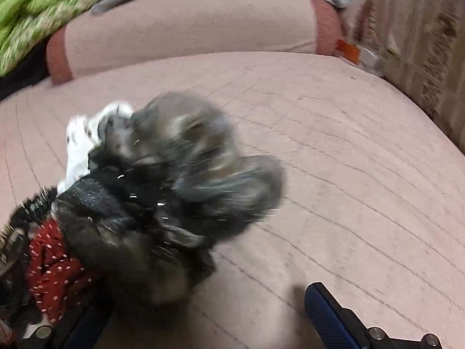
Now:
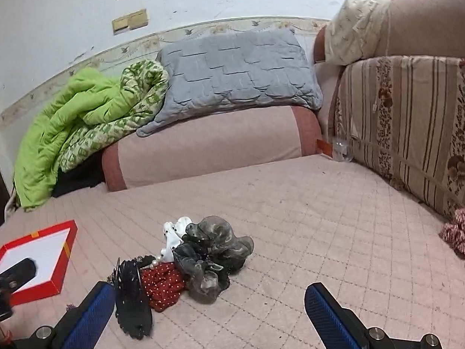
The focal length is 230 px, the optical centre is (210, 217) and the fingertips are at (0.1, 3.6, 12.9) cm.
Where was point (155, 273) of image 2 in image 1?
[44, 245]
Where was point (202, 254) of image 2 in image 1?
[142, 209]
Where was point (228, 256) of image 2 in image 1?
[219, 212]
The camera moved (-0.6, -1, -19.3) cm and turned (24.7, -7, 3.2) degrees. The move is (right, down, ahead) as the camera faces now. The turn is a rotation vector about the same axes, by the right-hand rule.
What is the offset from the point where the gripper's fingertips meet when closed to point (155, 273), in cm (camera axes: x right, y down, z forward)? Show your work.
Match in image 1: (44, 245)
Lens distortion: too large to triangulate
Depth ≈ 29.9 cm
Right of the camera ≈ -7.4 cm
Down from the camera ≈ 7.7 cm
Offset = (right, down, depth) - fingertips = (-7.4, 7.7, 29.9) - (0.1, 3.6, 12.9) = (-7.5, 4.1, 17.0) cm
Is that point where the fingertips would close? no
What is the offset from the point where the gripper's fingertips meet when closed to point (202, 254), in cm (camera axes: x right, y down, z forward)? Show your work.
Match in image 1: (142, 209)
Lens distortion: small
With the camera's turn undone = (142, 209) rotated by (-24.7, 7, -3.2) degrees = (170, 315)
Parallax in y = 315 - 254 = 61 px
Pixels from centre = 315 - 217 = 98 px
Depth = (focal length · move down - pixels from centre · move ahead) / parallax = (230 · (-1) - 98 · (-19.3)) / 61 = (-230 - (-1891.4)) / 61 = 1661.4 / 61 = 27.2 cm
Right of the camera = (x - centre x) · depth / focal length = (202 - 210) · 27.2 / 230 = -0.9 cm
Down from the camera = (y - centre y) · depth / focal length = (254 - 217) · 27.2 / 230 = 4.4 cm
Offset = (right, down, depth) - fingertips = (-0.9, 4.4, 27.2) - (0.1, 3.6, 12.9) = (-1.0, 0.8, 14.3) cm
Is that point where the fingertips would close? no
